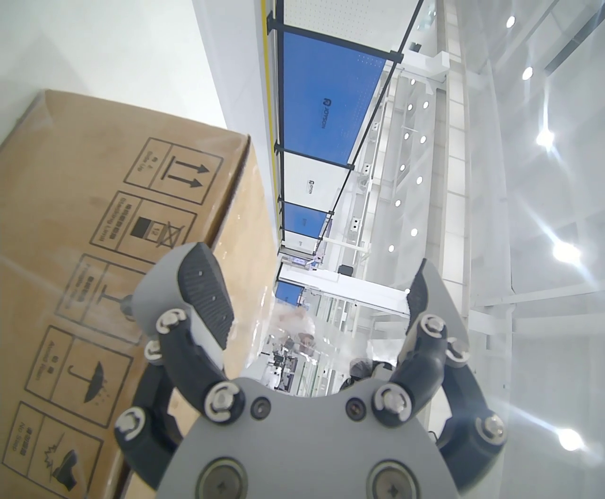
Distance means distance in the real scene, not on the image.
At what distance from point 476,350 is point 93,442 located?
5.603 m

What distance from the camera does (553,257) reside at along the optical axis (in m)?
3.269

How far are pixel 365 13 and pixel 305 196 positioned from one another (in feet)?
8.381

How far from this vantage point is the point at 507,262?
3957 mm

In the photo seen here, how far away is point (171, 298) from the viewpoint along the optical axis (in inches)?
3.30

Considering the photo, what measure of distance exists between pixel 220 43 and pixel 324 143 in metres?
1.707

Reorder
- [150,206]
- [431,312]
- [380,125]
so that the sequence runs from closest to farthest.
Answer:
[431,312] → [150,206] → [380,125]

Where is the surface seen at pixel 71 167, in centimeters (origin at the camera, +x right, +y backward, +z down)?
(-12.7, -11.3, -4.4)

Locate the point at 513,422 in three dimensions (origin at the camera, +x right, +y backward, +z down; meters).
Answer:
(3.351, -3.302, 2.831)

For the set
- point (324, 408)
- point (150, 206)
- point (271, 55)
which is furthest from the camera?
point (271, 55)

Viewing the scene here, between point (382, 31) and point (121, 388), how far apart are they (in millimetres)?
2463

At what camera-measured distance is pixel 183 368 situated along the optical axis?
68mm

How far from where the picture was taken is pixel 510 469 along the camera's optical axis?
3074mm

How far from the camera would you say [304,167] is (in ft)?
10.866

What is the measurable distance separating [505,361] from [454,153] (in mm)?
4409

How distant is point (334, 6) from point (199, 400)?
2437 mm

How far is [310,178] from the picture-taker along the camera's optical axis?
3.506 meters

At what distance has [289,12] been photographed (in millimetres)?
1680

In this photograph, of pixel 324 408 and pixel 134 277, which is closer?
pixel 324 408

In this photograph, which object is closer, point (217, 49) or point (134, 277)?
point (134, 277)

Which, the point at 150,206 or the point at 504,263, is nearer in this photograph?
the point at 150,206

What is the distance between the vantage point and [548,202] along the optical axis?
3417 mm

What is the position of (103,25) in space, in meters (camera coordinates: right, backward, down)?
(-0.171, -0.164, -0.187)
